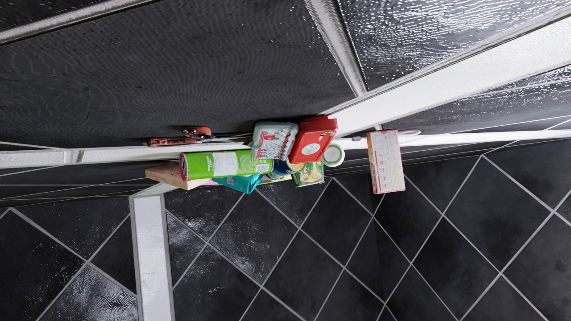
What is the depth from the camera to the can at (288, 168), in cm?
113.9
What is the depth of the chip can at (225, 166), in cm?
106.0
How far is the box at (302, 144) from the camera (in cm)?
82.0
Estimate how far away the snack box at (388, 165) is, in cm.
102.9
